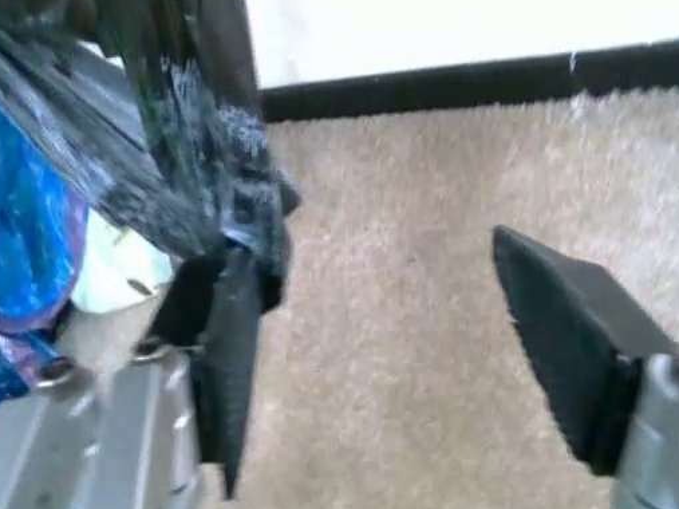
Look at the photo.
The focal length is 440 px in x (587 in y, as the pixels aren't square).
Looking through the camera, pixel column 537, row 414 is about 17 inches away.
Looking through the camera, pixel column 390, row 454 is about 17 inches away.
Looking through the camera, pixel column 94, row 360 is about 24 inches away.
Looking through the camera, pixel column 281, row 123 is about 27 inches away.
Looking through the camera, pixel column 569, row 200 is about 20 inches away.
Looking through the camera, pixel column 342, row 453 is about 18 inches away.
